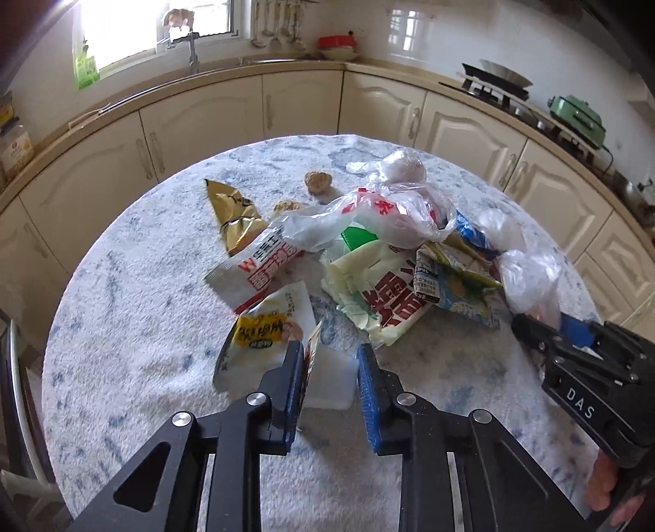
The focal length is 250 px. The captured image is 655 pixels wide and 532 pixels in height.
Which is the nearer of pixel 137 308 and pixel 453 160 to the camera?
pixel 137 308

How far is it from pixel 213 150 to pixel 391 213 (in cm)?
77.4

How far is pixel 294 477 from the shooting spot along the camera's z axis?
10.1 centimetres

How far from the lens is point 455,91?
1.940ft

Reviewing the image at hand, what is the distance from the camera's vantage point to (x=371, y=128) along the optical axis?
3.035ft

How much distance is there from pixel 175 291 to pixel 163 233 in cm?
7.0

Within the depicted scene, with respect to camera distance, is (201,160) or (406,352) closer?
(406,352)

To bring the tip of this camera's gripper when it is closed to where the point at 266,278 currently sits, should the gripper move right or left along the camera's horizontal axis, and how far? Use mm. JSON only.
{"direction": "left", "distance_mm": 36}

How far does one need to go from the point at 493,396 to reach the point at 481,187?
28.8 centimetres

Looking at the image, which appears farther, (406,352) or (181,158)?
(181,158)

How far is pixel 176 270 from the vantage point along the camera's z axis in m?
0.162

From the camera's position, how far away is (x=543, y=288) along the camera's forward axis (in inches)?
5.35

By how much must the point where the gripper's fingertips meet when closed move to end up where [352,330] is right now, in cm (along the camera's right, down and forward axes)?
(1.5, -0.9, 2.1)

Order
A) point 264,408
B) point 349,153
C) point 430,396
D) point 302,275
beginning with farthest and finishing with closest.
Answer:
point 349,153, point 302,275, point 430,396, point 264,408

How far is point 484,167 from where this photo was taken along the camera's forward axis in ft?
2.324

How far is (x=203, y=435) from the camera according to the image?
6.1cm

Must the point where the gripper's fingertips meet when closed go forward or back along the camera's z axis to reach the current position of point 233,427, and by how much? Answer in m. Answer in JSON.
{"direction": "back", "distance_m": 0.070}

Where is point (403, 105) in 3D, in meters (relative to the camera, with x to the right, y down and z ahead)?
(0.286, -0.688, 0.762)

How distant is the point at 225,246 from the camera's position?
0.177 metres

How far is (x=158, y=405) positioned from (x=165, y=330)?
48 millimetres

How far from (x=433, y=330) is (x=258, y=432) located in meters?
0.132

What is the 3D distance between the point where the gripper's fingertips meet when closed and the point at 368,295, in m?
0.041

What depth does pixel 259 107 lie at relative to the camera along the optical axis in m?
0.680

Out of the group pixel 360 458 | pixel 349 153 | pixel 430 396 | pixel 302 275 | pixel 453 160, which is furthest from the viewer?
pixel 453 160

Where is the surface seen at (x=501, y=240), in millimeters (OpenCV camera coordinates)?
(139, -38, 169)

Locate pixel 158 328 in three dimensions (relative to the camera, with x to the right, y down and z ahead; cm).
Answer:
(-10.7, 2.6, 13.5)

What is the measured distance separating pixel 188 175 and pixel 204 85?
547 millimetres
